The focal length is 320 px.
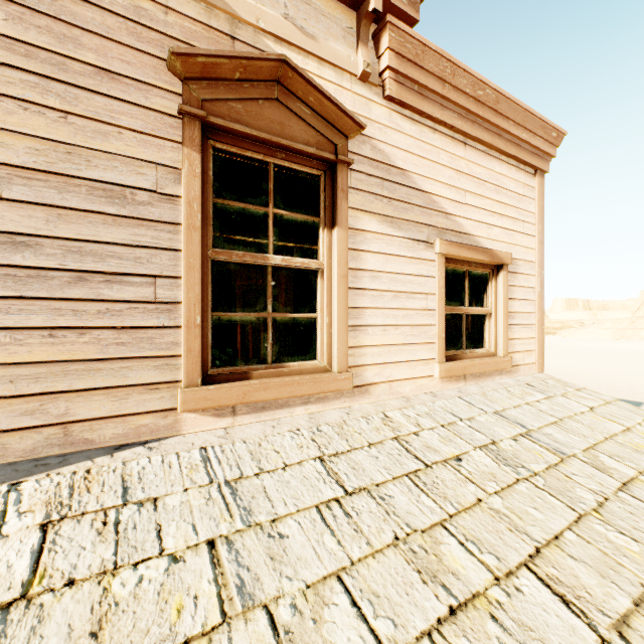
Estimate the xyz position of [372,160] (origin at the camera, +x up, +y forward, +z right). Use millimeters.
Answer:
(1388, 2768, 437)

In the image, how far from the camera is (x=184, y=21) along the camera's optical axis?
6.54 feet

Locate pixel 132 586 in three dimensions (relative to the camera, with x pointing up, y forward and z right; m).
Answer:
(-0.92, 1.12, -0.66)

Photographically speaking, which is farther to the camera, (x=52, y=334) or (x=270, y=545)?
(x=52, y=334)

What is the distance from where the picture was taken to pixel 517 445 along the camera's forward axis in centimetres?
238

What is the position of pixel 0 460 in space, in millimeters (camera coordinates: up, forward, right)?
(-672, 1564, -1562)

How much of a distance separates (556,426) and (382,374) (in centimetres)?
155

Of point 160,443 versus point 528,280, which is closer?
point 160,443

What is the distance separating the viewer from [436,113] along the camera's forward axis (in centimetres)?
308

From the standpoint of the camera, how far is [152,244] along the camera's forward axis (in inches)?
74.9

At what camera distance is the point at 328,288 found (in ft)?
8.50

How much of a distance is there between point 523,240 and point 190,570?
4554 millimetres

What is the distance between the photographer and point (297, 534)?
1412 mm

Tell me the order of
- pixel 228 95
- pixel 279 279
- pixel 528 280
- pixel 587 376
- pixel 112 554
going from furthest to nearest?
pixel 587 376
pixel 279 279
pixel 528 280
pixel 228 95
pixel 112 554

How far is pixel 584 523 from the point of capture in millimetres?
1694

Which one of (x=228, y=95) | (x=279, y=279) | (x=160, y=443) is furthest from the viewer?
(x=279, y=279)

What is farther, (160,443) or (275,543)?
(160,443)

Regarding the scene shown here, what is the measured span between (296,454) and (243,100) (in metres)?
2.34

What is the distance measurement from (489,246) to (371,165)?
1.78m

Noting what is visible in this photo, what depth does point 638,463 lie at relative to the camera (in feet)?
7.70

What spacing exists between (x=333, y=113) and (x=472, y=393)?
2819 millimetres

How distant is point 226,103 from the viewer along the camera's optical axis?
2119 mm

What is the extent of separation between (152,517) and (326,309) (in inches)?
67.1
